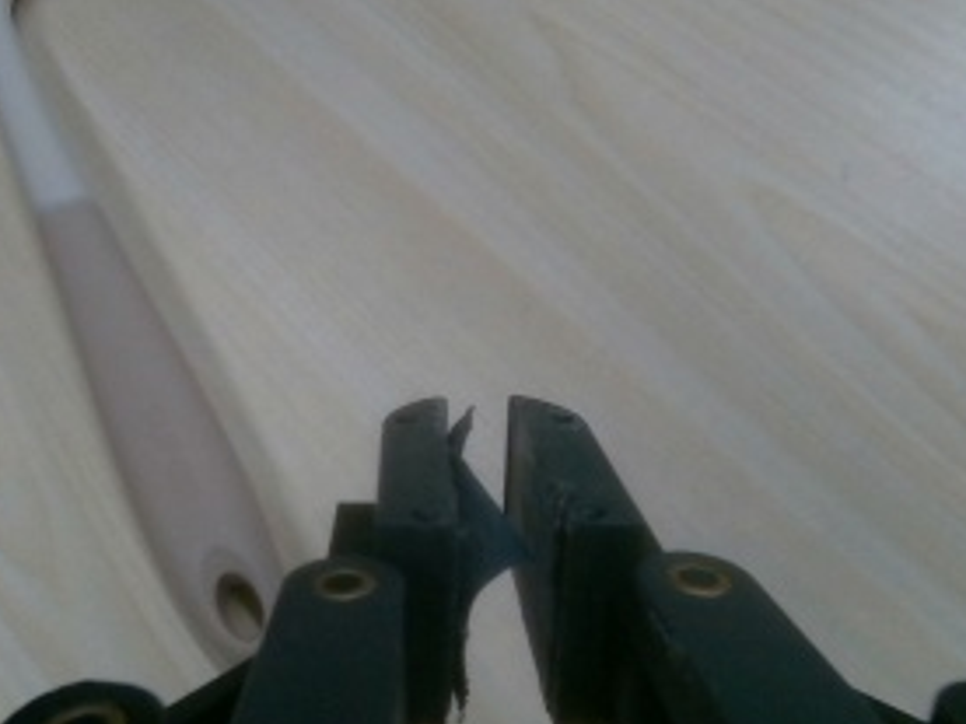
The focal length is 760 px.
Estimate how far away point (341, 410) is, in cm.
17.9
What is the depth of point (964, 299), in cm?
18.5
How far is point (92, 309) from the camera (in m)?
0.193
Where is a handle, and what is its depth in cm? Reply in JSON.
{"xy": [194, 505], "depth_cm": 16.9}
